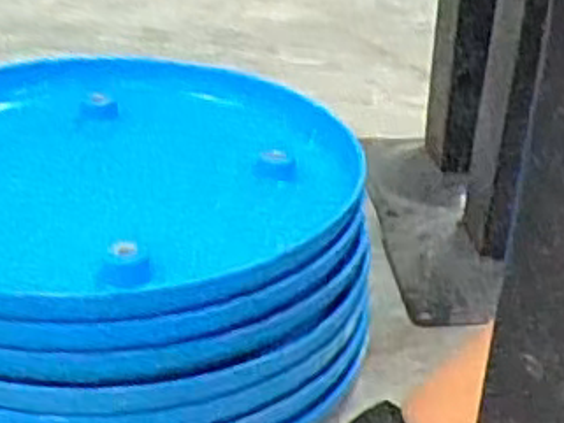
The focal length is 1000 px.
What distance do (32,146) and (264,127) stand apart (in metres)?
0.14

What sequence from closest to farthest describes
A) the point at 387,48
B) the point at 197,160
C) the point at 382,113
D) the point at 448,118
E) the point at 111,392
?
the point at 111,392, the point at 197,160, the point at 448,118, the point at 382,113, the point at 387,48

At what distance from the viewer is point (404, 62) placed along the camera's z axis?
1157mm

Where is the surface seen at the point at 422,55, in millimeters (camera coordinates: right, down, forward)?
(167, -186, 1187)

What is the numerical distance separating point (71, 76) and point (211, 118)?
106 millimetres

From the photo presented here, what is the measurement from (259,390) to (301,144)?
0.18 metres

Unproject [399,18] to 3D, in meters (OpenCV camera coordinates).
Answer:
(0.152, -0.251, 1.299)

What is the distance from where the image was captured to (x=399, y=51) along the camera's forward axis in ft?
3.89

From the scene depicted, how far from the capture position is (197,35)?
1.25 m

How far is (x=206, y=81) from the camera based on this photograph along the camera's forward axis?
72.4 centimetres

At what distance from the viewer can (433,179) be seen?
0.88 meters

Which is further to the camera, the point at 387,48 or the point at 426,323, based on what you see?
the point at 387,48

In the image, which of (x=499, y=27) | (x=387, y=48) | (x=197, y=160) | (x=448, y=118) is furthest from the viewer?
(x=387, y=48)

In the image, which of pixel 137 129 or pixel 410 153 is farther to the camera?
pixel 410 153

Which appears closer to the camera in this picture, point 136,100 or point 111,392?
point 111,392

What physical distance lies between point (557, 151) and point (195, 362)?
1.256 feet

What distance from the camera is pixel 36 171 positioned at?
2.047 feet

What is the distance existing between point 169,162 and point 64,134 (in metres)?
0.08

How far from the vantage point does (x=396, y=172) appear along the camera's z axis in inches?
35.71

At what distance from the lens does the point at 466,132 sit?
2.816 feet

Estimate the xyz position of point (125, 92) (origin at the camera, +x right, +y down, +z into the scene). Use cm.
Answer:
(-10.5, -8.1, 71.3)

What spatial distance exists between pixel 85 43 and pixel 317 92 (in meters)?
0.29

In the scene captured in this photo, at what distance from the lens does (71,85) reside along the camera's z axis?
2.333ft
